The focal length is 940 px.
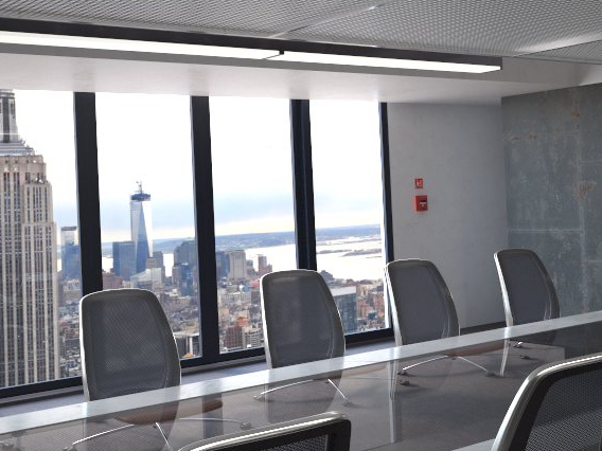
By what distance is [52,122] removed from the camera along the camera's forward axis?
7.98m

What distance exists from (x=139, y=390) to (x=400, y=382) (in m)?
1.23

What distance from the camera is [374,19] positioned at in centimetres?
396

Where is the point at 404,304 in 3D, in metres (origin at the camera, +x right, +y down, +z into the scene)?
(0.60, 0.46, 5.48)

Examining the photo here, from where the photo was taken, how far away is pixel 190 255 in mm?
8772

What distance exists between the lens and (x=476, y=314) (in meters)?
10.9

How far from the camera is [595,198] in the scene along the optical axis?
9021 mm

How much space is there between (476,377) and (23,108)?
508 centimetres

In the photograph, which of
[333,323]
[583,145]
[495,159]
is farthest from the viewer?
[495,159]

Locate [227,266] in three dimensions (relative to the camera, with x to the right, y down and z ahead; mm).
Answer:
(-701, 386, 9012)

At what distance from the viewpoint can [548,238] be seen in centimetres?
951

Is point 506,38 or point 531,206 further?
point 531,206

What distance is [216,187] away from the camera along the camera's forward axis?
8941mm

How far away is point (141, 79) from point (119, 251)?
177 centimetres

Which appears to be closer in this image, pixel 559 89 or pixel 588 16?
pixel 588 16

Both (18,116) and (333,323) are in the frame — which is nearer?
(333,323)

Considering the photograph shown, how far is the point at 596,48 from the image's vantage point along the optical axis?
5071mm

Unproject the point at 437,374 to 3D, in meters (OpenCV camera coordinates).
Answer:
(0.61, 0.67, 4.26)

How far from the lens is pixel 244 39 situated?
18.2 feet

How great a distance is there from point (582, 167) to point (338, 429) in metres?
7.83

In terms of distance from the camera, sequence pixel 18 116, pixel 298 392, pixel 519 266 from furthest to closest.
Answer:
1. pixel 18 116
2. pixel 519 266
3. pixel 298 392

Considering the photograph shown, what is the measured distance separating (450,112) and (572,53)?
5445 mm

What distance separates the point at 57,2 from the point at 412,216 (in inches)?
287
